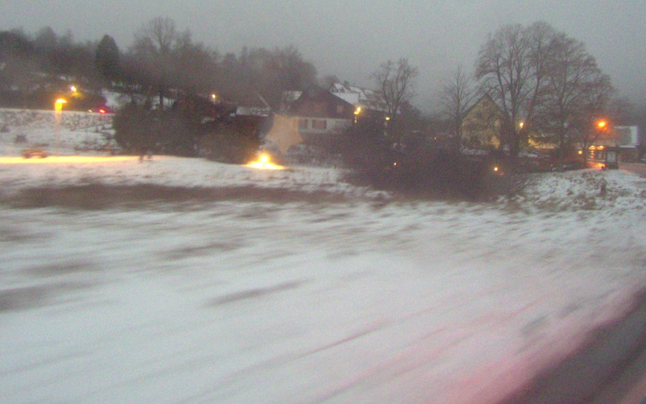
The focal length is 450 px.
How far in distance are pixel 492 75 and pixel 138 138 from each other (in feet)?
194

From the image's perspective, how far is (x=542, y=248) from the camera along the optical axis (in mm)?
8835

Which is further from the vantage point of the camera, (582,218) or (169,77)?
(169,77)

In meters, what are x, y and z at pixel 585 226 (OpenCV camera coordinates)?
(6.57, 0.58, 11.68)

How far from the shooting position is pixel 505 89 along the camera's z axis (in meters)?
76.6

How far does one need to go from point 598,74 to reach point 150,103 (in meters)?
62.1

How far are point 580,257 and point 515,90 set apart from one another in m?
73.4

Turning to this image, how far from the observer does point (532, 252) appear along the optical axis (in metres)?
8.32

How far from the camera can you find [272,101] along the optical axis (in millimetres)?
51596

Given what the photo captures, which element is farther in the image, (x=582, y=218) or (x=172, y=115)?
(x=172, y=115)

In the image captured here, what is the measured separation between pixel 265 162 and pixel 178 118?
456 inches

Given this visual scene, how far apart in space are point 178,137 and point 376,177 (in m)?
25.3

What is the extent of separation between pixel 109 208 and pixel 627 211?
17.2 meters

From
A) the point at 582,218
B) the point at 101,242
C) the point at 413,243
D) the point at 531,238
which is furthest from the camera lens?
the point at 582,218

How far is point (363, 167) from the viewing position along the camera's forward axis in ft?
138

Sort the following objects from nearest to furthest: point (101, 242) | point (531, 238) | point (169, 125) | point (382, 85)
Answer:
point (101, 242)
point (531, 238)
point (169, 125)
point (382, 85)

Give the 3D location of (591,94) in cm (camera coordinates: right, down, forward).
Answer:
(3543, -1379, 6033)

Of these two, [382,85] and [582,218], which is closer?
[582,218]

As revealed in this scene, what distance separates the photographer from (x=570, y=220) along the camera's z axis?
41.1 ft

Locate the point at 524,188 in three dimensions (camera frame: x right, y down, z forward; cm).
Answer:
(1413, -95, 3231)

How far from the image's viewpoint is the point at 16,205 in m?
13.4

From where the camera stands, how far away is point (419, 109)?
71.4 m

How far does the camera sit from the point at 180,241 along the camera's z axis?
7094 millimetres
